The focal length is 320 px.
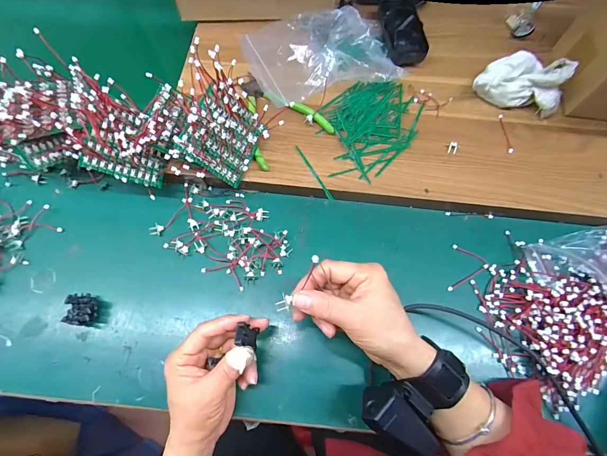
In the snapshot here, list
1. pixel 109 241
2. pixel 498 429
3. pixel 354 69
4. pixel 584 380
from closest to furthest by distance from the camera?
pixel 498 429 < pixel 584 380 < pixel 109 241 < pixel 354 69

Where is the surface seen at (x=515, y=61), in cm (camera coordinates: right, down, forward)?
(27.2, -21.3, 41.6)

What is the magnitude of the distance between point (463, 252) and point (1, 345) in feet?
1.752

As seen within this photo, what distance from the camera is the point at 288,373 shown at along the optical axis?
1.123 feet

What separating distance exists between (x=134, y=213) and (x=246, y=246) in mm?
150

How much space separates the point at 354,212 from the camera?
40.4cm

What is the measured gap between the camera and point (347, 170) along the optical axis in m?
0.397

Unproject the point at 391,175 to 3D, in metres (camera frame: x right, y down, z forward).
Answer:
(0.108, -0.064, 0.395)

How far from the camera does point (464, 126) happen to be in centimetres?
42.1

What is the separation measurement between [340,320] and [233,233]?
18.8 cm

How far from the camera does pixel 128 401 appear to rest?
0.326 m

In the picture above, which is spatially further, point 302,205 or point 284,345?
point 302,205

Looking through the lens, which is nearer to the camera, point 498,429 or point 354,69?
point 498,429

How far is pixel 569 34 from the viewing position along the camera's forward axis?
1.434 feet

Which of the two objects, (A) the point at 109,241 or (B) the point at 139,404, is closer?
(B) the point at 139,404

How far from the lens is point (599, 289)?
35.0cm

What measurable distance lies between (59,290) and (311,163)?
0.331 m

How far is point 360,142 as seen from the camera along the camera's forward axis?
40.4 centimetres

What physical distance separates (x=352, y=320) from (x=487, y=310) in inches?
7.95

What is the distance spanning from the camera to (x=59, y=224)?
393 mm

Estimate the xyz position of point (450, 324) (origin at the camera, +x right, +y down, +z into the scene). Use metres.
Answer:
(0.167, 0.109, 0.363)

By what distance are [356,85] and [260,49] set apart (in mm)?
143

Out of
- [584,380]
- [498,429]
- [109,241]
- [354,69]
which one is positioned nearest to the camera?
[498,429]
